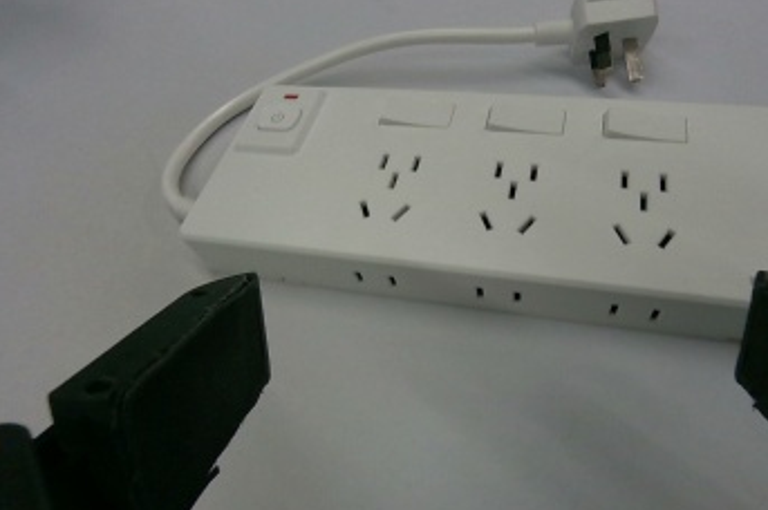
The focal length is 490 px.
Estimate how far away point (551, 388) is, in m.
0.157
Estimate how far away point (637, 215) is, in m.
0.161
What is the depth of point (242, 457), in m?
0.156
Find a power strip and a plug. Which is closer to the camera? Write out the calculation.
Power strip: pixel (594, 211), depth ≈ 16.4 cm
Plug: pixel (612, 12), depth ≈ 21.0 cm
Comparison: 16.4 < 21.0
Closer: power strip
